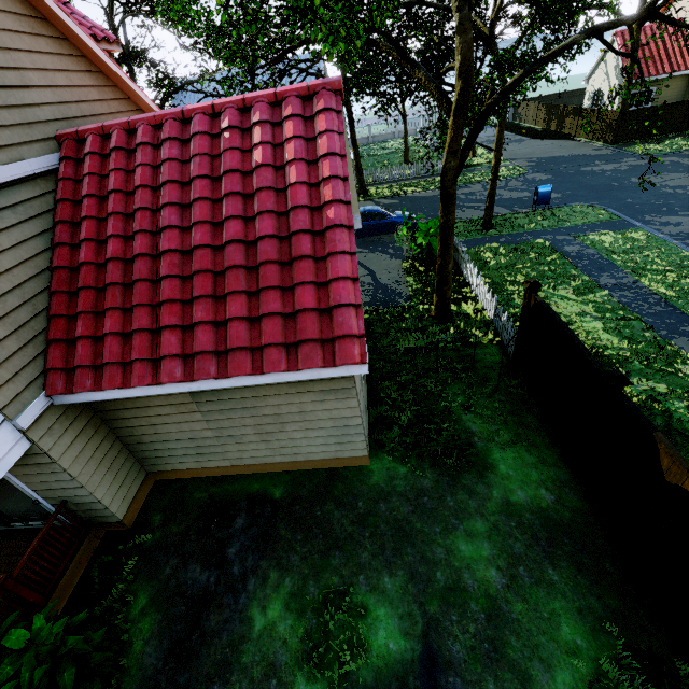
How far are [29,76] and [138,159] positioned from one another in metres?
2.33

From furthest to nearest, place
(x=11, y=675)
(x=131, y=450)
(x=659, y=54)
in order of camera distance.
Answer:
(x=659, y=54) > (x=131, y=450) > (x=11, y=675)

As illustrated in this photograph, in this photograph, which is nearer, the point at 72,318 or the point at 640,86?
the point at 72,318

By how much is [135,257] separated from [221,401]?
2825 millimetres

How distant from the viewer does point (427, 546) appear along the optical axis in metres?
5.97

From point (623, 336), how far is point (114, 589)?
13.0 m

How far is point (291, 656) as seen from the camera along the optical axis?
16.7 feet

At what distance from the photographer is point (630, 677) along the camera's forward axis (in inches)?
169

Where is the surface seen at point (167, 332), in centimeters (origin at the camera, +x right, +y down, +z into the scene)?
(-278, -19, 541)

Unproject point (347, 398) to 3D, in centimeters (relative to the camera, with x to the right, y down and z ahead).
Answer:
(5, 98, 621)

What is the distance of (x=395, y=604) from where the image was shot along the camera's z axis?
5.39 meters

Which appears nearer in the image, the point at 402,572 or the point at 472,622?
the point at 472,622

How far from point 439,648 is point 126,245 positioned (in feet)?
25.9

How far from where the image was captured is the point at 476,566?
5.55 metres

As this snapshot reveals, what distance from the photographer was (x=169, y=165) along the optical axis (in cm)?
589

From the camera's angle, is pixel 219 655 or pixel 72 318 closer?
pixel 219 655

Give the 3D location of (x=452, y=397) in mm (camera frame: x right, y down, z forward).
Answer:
(2689, 1325, 8562)

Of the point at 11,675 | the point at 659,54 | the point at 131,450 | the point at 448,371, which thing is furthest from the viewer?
the point at 659,54

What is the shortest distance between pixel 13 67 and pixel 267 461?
8242mm

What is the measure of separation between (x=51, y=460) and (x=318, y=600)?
16.2 ft

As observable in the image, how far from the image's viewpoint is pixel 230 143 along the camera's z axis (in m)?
5.80

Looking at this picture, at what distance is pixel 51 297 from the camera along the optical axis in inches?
232

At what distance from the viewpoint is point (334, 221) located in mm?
5316
